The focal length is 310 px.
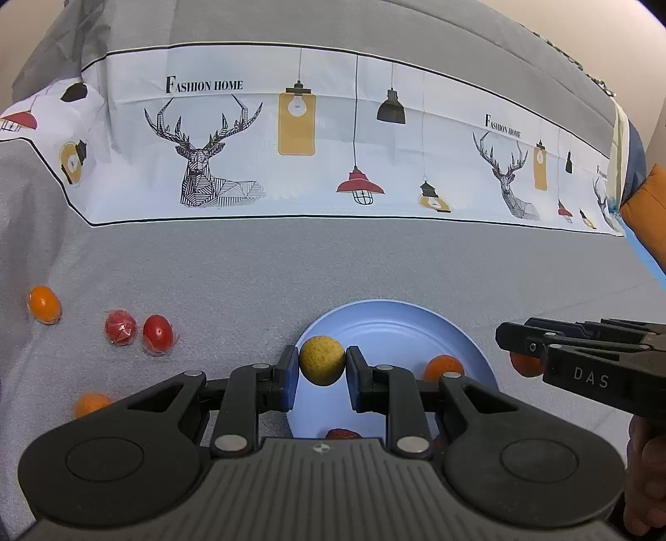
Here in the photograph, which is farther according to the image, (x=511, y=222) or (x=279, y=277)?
(x=511, y=222)

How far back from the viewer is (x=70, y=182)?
0.288m

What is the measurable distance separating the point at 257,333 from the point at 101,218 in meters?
0.287

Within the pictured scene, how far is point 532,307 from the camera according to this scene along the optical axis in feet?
1.223

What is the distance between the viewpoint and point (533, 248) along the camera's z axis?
48.6 cm

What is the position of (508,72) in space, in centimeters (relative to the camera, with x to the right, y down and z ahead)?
(42.0, -47.1, 49.4)

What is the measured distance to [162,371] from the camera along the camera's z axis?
234mm

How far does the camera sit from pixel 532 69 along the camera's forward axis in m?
0.497

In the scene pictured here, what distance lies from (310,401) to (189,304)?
0.154 m

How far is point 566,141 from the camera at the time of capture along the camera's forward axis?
61.4 cm

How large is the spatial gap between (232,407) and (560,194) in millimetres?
935

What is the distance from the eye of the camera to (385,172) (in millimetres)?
503

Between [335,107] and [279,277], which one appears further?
[335,107]

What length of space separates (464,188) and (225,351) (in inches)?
20.68

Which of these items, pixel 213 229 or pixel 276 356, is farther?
pixel 213 229

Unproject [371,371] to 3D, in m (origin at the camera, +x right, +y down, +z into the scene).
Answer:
(0.018, 0.035, 0.112)

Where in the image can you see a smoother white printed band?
(333,137)

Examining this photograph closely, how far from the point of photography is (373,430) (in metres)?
0.231
